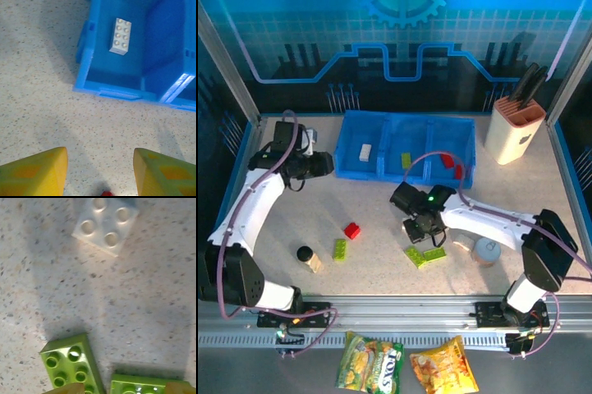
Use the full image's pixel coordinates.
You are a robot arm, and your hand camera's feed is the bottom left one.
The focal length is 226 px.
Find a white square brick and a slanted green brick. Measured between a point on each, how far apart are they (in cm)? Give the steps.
White square brick: at (104, 220), depth ≈ 13.8 cm
Slanted green brick: at (73, 372), depth ≈ 16.1 cm
Offset in the image plane ≈ 10.3 cm
Depth offset = 16.1 - 13.8 = 2.3 cm
Distance = √(offset in the image plane² + depth offset²) = √(10.3² + 2.3²) = 10.6 cm
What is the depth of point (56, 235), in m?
0.158
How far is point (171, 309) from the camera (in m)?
0.173
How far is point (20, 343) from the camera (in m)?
0.175
